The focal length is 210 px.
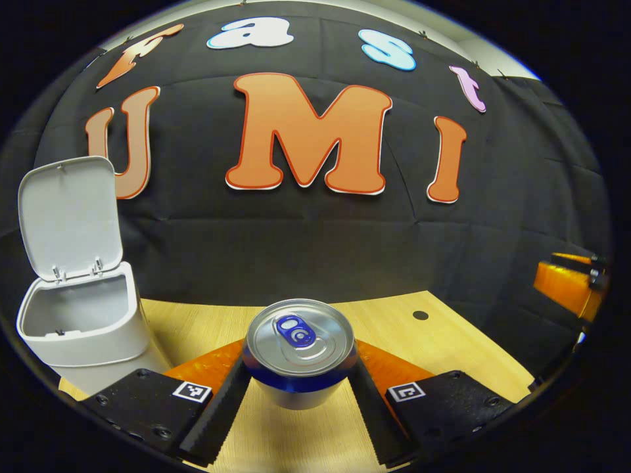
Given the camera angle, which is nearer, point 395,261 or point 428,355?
point 428,355

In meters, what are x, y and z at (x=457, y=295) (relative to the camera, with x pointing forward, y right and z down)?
(0.805, 0.683, 0.313)

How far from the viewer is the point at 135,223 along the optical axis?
1.373 feet

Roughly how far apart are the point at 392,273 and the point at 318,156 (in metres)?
0.471

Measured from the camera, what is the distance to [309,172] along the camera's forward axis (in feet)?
1.481

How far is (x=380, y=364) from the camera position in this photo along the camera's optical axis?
0.318ft

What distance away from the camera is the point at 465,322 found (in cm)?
52.0

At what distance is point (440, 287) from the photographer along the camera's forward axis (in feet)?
2.476

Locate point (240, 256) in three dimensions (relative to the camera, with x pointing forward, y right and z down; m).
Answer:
(0.528, -0.196, 0.060)

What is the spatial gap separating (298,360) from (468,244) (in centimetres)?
84.4

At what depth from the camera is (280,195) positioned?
0.465 meters

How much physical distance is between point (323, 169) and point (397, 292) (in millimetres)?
548

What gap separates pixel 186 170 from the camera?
0.393 m

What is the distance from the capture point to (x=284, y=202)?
0.476 metres

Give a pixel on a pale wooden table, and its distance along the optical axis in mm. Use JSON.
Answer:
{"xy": [455, 351], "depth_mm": 401}

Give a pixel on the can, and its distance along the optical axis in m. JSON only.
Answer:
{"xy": [299, 351], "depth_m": 0.091}

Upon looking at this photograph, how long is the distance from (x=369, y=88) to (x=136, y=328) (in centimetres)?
65.4

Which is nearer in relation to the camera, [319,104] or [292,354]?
[292,354]

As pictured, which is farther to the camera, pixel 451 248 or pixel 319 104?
pixel 451 248

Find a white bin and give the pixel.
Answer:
[80, 328]
